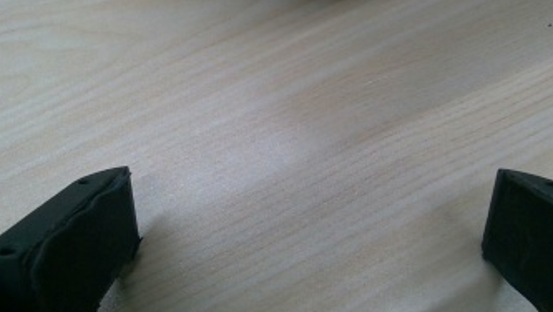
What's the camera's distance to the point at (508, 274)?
0.079 meters
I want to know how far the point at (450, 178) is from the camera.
0.106 meters
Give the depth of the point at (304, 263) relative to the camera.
0.095 meters
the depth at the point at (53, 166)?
0.109 meters
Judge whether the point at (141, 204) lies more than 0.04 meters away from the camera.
yes
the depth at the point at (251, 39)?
0.131 meters
